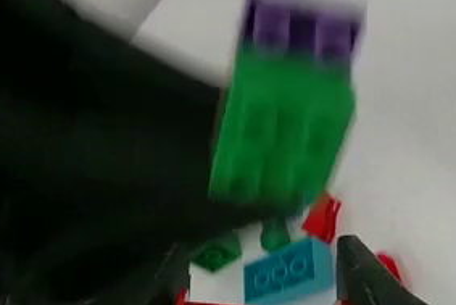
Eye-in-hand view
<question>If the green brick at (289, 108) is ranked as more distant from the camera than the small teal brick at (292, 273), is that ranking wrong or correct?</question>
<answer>Wrong</answer>
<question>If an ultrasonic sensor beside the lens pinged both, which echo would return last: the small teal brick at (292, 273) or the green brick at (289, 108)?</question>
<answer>The small teal brick</answer>
